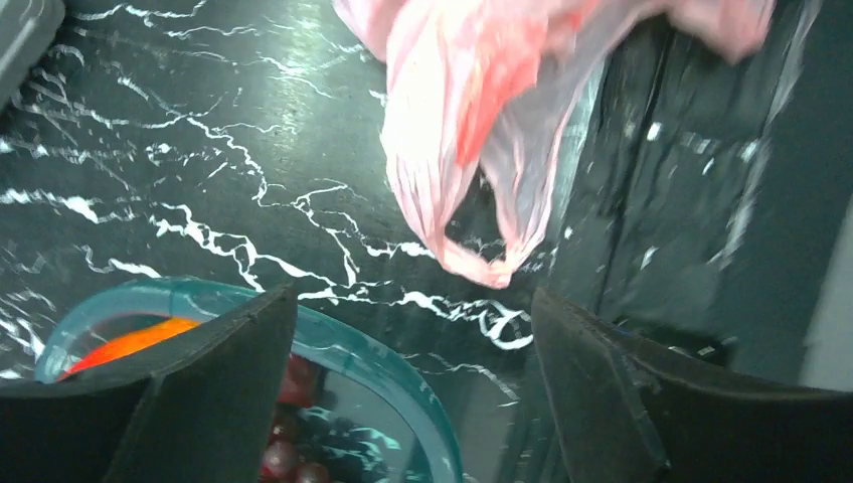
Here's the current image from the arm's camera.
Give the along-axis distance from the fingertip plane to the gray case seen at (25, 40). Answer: 0.213 m
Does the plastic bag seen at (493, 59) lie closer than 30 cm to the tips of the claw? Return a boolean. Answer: True
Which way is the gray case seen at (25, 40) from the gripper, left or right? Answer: Left
